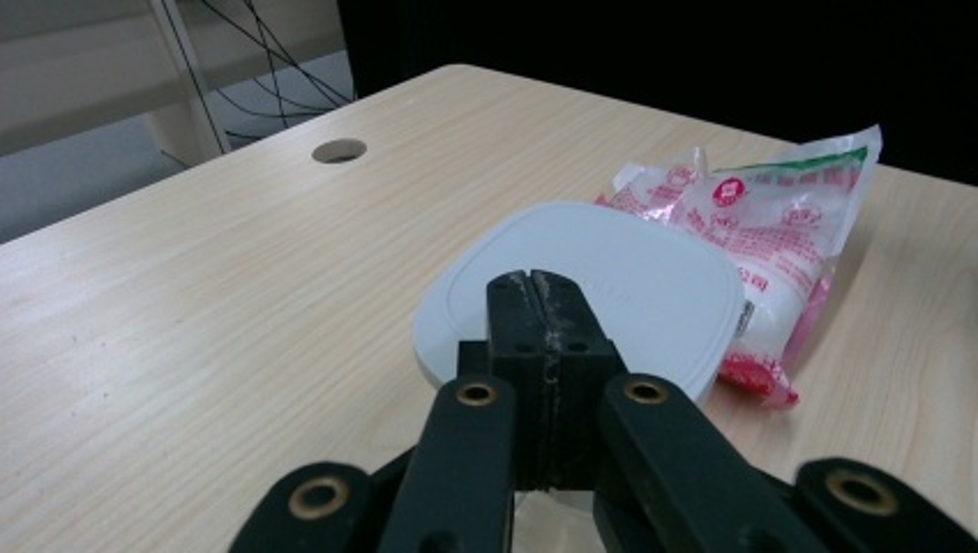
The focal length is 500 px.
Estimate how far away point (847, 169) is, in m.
0.300
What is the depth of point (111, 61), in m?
1.264
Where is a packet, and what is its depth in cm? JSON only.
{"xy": [771, 210], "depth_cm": 28.3}
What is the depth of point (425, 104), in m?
0.540
